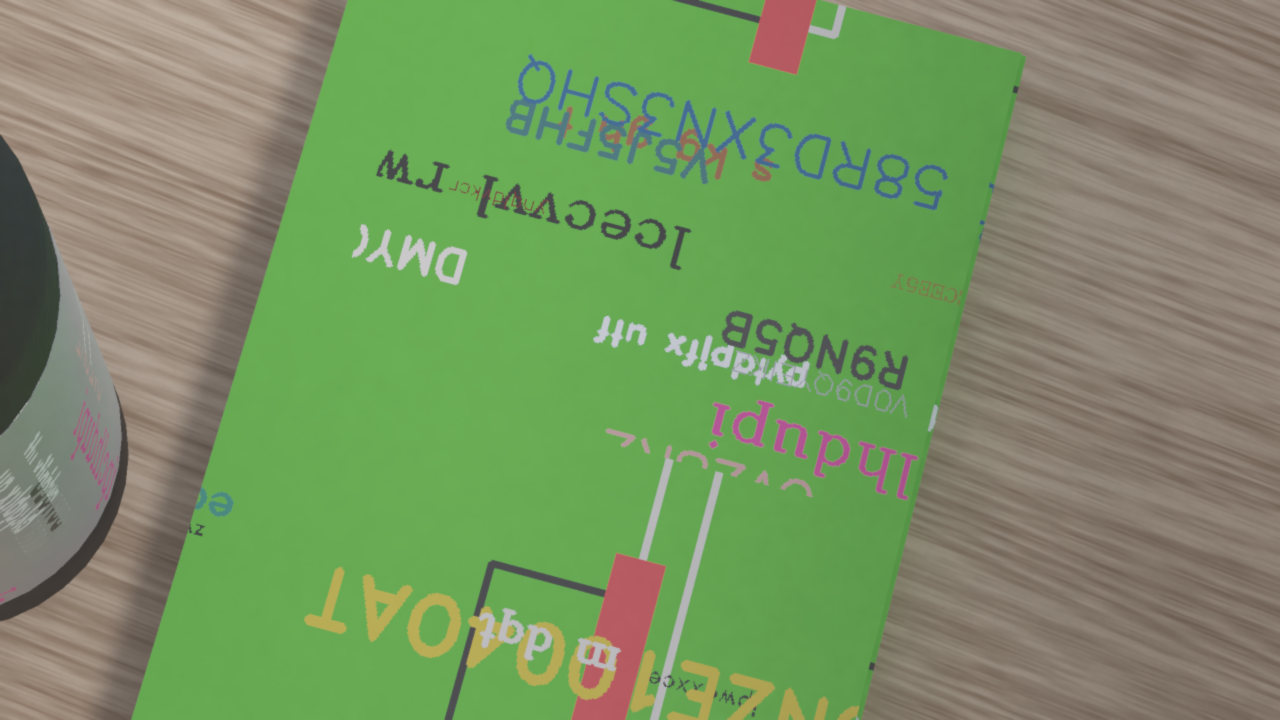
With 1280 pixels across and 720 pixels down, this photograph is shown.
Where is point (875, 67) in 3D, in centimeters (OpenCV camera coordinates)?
(4.4, -5.4, 66.3)

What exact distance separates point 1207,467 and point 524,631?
133 millimetres

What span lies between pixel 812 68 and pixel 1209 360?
0.093m

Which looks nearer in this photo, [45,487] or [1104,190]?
[45,487]

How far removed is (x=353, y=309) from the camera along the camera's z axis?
64.8cm

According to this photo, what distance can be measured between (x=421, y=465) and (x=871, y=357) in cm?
8.4

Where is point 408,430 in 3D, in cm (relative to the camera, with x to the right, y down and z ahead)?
(-4.1, 1.3, 64.3)

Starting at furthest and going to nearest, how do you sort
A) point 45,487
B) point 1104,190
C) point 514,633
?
point 1104,190
point 514,633
point 45,487

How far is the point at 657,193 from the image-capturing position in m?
0.656

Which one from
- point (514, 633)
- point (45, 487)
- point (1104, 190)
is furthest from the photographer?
point (1104, 190)

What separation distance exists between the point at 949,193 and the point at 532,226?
0.077 metres

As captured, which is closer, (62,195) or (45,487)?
(45,487)

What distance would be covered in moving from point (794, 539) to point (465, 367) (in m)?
0.067

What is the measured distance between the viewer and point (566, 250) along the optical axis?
65.2 cm

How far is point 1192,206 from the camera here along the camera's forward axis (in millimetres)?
680

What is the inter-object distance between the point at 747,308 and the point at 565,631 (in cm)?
6.8

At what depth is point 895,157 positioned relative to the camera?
659 millimetres

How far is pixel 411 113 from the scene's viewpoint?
2.156ft

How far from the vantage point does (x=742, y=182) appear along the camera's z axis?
0.657m

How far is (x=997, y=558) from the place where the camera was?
26.06 inches

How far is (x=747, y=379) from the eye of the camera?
648 mm

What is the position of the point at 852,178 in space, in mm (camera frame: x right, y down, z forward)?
(39, -33, 658)
